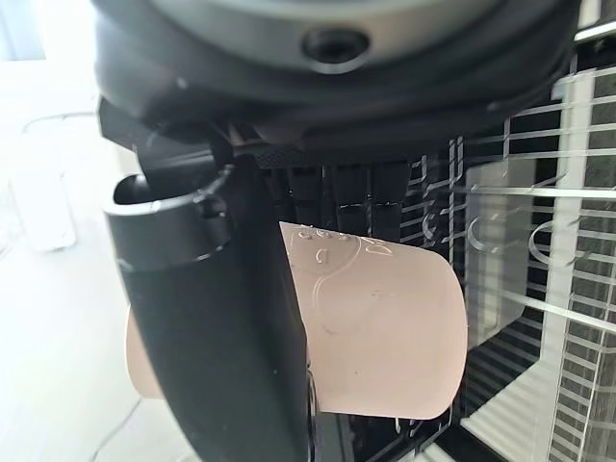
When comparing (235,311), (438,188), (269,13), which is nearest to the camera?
(269,13)

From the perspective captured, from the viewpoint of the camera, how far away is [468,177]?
38.5 centimetres

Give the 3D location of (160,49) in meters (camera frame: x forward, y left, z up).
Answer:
(0.045, 0.023, 0.030)

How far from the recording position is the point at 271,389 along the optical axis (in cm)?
7.2

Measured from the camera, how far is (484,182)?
402mm

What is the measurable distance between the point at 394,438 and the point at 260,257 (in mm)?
491

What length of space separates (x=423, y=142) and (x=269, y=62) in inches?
1.40

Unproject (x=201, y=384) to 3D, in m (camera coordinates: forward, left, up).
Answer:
(0.066, 0.024, -0.032)

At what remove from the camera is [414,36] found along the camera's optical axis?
0.044 m

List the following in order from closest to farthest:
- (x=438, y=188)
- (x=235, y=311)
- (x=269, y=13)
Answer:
(x=269, y=13) < (x=235, y=311) < (x=438, y=188)

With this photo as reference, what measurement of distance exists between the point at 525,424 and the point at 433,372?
0.751 m

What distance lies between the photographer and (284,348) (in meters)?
0.073

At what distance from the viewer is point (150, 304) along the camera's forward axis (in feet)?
0.188

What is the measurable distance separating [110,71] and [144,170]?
0.054 feet

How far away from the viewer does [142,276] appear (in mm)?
55

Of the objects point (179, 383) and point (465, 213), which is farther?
point (465, 213)

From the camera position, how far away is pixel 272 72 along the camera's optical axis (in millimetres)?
47

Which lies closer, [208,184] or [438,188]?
[208,184]

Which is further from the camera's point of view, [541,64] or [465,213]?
[465,213]

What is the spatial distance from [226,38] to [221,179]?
2.2cm

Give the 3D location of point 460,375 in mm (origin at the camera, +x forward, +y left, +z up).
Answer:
(114, -59, -53)

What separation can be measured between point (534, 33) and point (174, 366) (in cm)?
9.0

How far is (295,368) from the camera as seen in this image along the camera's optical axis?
0.257 ft
